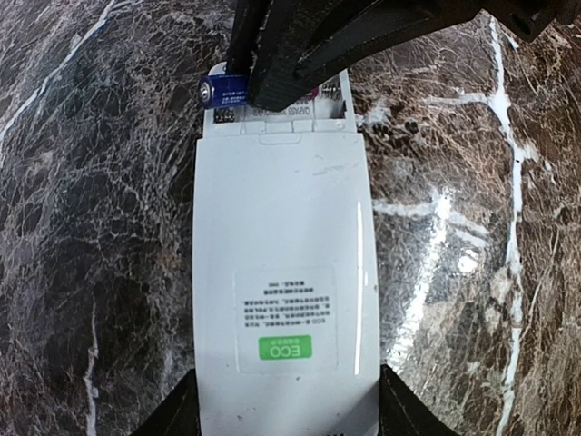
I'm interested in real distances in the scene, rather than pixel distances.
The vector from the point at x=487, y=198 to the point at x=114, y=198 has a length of 5.9 inches.
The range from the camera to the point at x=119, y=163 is 4.5 inches.
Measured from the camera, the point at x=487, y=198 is 4.2 inches away.
